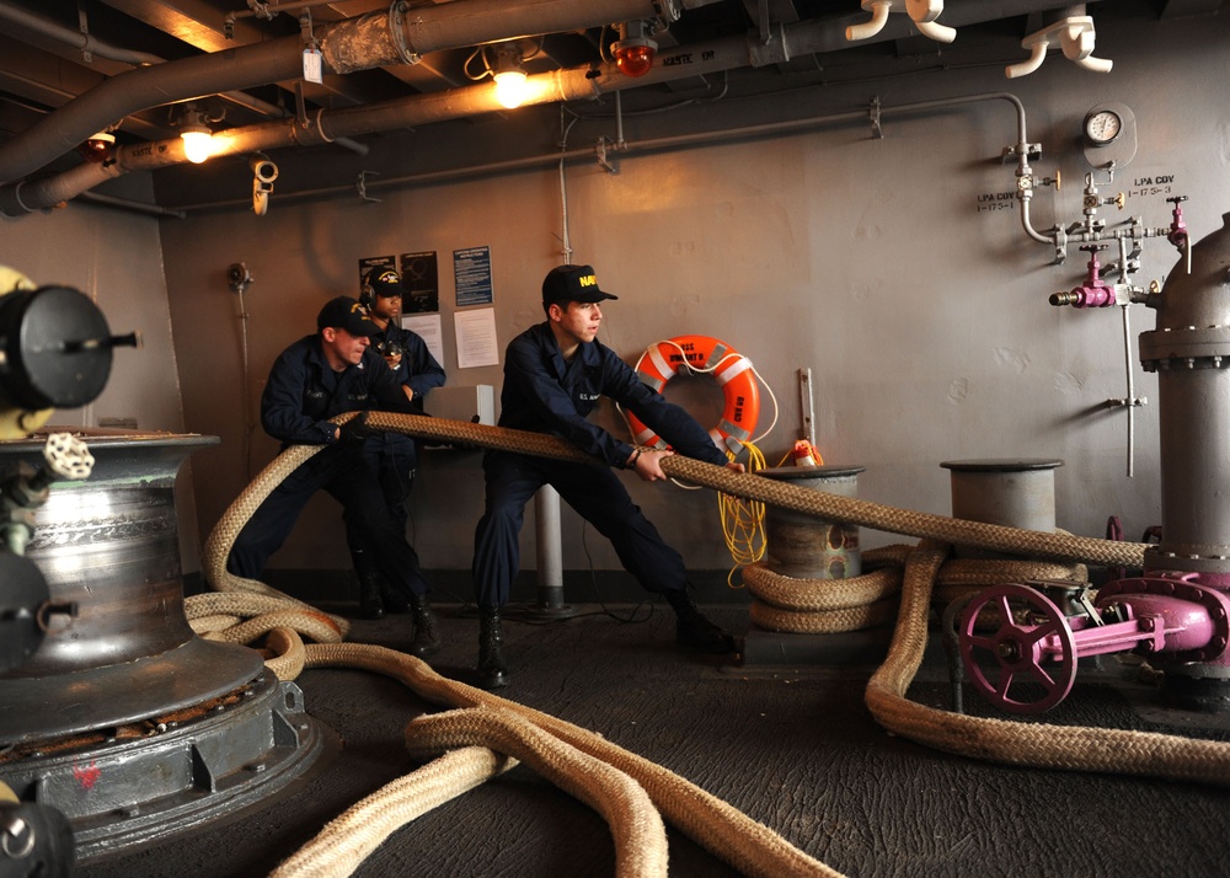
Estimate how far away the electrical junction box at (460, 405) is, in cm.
472.7
